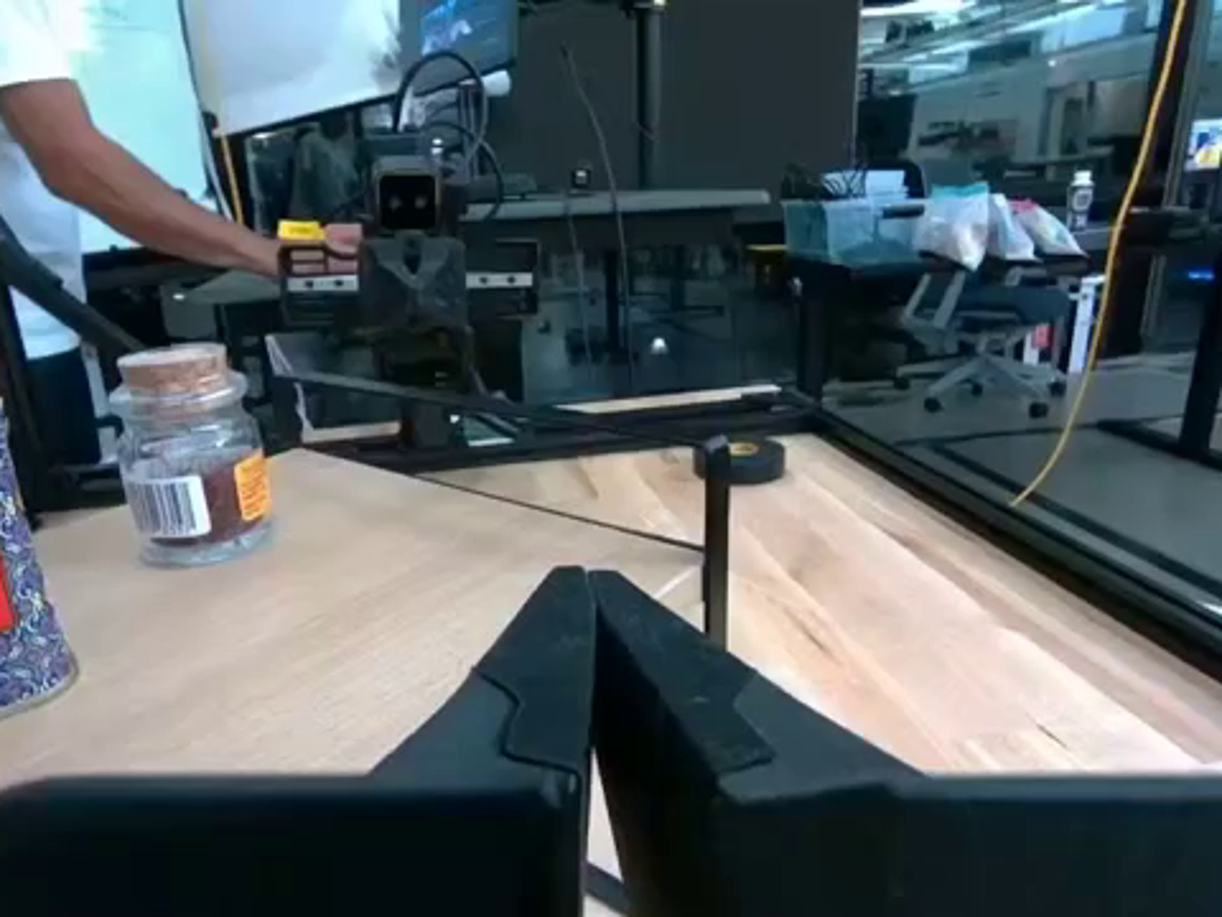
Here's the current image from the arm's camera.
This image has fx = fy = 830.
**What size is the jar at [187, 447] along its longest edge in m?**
0.153 meters.

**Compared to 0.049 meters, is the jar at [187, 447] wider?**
Yes.

